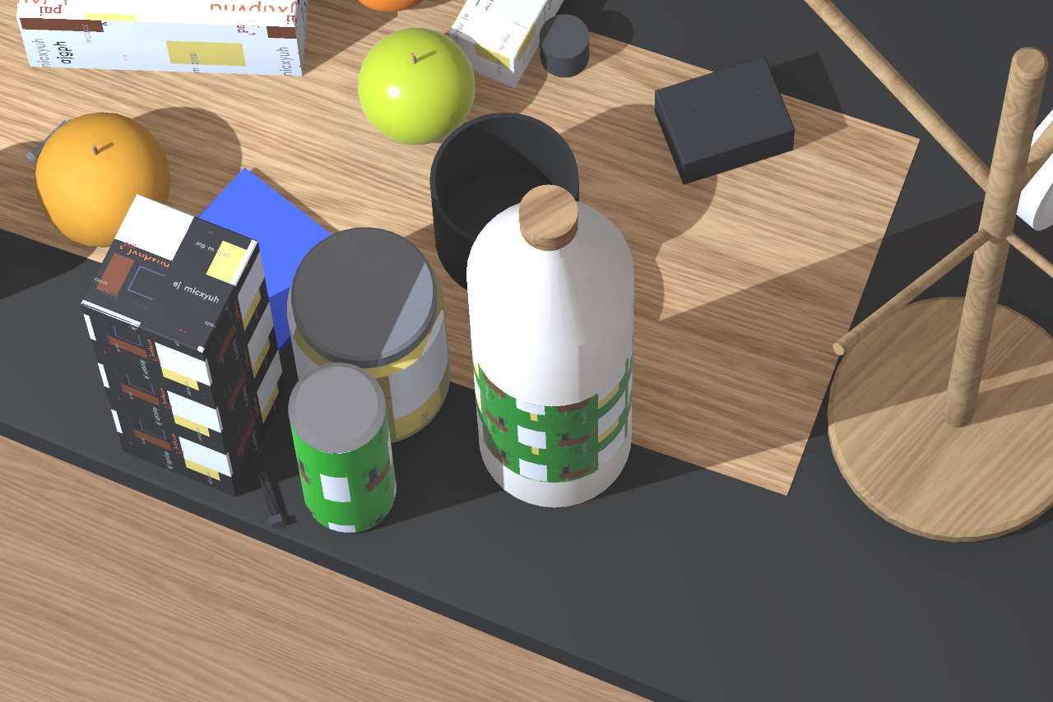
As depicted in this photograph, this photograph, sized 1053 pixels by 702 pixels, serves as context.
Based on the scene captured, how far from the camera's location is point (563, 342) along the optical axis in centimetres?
221.4

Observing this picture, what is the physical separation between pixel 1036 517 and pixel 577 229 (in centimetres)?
39.3

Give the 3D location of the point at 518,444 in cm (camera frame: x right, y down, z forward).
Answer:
(-0.4, 5.2, 235.3)

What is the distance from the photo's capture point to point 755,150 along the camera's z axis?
2.497 meters

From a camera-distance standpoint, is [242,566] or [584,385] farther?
[242,566]

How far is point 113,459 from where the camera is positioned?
8.033 feet

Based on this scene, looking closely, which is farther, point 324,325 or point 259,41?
point 259,41

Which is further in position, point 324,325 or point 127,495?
point 127,495

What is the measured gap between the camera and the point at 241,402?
236.5cm

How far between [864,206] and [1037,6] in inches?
6.68

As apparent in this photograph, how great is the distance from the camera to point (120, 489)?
10.824 feet

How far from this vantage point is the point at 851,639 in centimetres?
239.9

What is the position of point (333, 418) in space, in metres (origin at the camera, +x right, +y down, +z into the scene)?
(-0.105, 0.037, 2.311)

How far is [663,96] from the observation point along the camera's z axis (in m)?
2.498

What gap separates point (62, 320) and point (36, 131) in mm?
124

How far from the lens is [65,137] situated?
2453 millimetres

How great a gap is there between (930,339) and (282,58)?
418 millimetres
